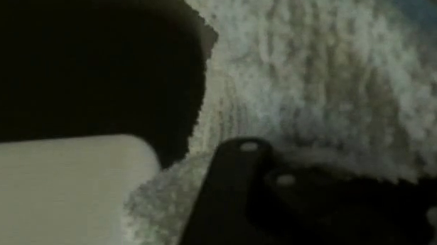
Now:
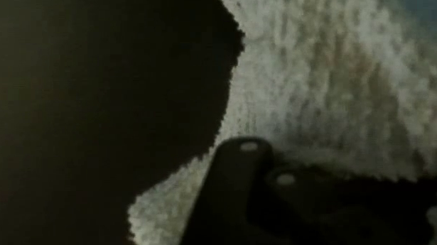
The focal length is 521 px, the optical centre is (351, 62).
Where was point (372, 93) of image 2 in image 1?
moved
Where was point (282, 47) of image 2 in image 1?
moved
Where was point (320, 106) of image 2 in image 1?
moved
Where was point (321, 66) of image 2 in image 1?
moved
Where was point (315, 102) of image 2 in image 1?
moved
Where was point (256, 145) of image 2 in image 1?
on the gripper
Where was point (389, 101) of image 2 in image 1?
moved
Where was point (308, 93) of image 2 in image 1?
moved
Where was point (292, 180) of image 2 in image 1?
on the gripper
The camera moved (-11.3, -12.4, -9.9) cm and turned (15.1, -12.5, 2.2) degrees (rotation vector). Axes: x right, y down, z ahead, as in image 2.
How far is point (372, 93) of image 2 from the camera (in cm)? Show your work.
In image 1: it moved, so can't triangulate
Estimated depth ≈ 12.0 cm
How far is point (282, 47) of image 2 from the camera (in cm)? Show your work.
In image 1: it moved, so can't triangulate
Estimated depth ≈ 12.8 cm
